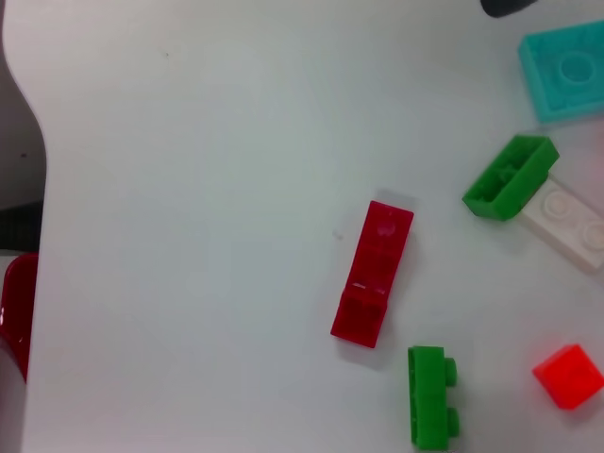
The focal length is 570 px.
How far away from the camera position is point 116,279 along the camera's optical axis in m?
0.209

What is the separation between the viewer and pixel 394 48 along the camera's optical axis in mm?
225

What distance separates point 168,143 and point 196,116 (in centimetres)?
1.5

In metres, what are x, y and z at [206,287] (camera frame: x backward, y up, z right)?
(-0.206, -0.021, -0.037)

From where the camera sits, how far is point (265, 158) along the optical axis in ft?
0.711

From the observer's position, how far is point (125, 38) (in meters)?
0.231

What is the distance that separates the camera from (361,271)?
0.646 feet

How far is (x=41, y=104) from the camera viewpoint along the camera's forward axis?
0.226m

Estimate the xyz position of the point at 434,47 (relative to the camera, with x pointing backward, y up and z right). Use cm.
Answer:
(-22.4, 7.1, 4.9)

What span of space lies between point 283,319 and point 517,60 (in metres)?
0.132

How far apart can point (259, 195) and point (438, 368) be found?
3.47 inches

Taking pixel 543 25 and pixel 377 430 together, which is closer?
pixel 377 430

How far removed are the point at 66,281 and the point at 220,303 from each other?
2.24 inches

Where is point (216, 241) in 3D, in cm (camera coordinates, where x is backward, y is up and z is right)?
(-21.0, -0.4, -3.3)

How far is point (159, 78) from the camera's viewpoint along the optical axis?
226mm

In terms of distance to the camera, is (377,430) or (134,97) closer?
(377,430)

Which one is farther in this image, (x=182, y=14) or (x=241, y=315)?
(x=182, y=14)

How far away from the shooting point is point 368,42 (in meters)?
0.226

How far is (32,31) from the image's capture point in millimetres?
233

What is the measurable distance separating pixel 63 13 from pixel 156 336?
0.137 m
